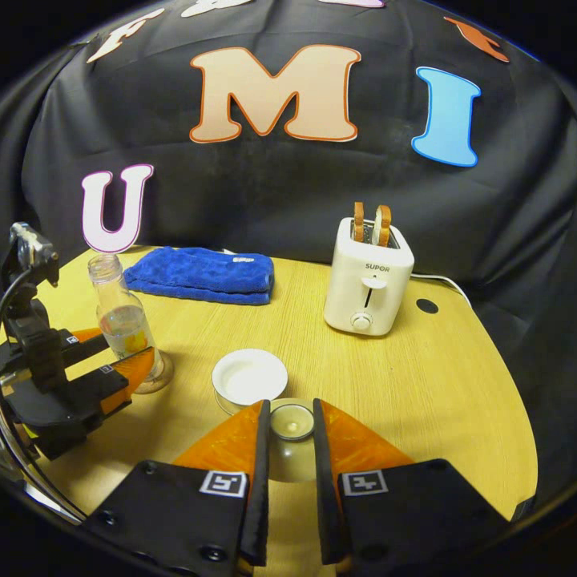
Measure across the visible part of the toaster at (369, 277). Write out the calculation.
Actual span ≈ 12.1 cm
Endpoints: (331, 271), (406, 284)
Apparent span = √((406 - 331)² + (284 - 271)²) = 76 px
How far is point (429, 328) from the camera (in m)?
0.469
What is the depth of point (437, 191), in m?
0.482
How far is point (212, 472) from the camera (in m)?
0.066
